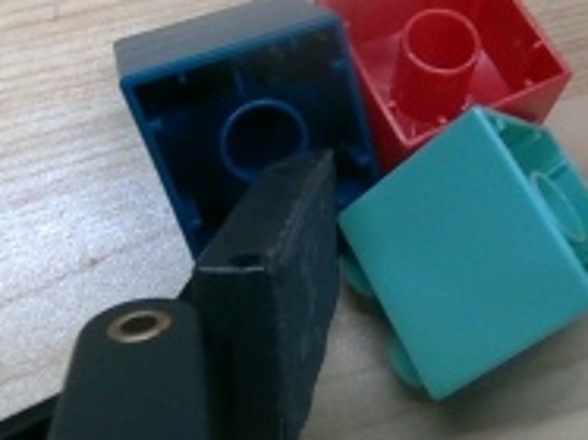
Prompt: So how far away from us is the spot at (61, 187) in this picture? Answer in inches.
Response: About 4.8 inches.

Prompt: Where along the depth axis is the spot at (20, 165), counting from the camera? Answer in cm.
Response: About 12.5 centimeters.

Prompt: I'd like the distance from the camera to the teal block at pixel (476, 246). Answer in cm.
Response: About 9.0 centimeters.

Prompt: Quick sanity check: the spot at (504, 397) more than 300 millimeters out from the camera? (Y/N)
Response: N.

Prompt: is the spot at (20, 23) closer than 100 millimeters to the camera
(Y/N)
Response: N.

